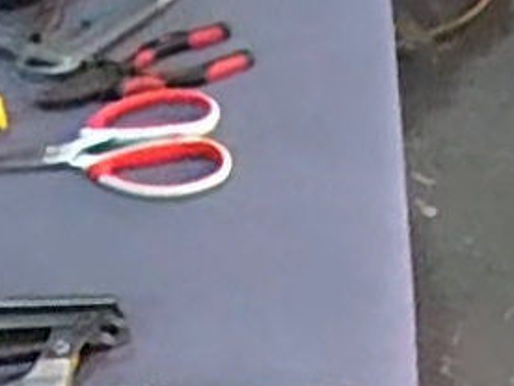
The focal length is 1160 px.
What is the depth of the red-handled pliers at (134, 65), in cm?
85.2
